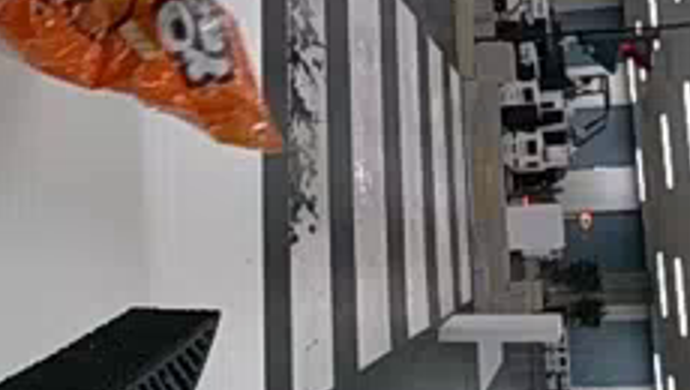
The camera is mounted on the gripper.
| closest to lens, point (x=448, y=151) or point (x=499, y=61) | Point (x=448, y=151). |
| viewer distance to point (x=406, y=82) | 14.5 feet. |
| d_depth(point (x=541, y=163), point (x=58, y=190)) | 28.2 feet. |
| closer: point (x=454, y=154) or point (x=625, y=172) | Point (x=454, y=154). |
| point (x=406, y=82) / point (x=625, y=172) distance | 32.3 feet. |
